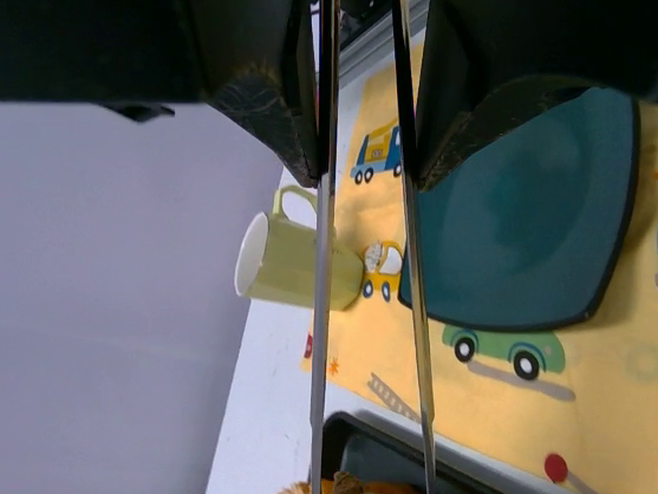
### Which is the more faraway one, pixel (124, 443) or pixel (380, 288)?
Looks like pixel (124, 443).

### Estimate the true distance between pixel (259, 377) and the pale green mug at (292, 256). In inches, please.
Around 11.3 inches.

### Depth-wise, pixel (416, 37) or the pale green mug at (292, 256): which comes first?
I'd say the pale green mug at (292, 256).

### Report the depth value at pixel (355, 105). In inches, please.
Depth: 23.9 inches.

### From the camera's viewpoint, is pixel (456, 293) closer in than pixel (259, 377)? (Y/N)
Y

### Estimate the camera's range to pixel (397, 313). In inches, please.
About 15.8 inches.

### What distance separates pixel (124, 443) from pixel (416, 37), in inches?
Roughly 28.4 inches in a straight line.

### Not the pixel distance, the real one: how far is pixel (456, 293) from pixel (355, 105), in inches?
approx 14.5 inches

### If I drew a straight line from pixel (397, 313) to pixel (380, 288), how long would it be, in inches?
~1.5 inches

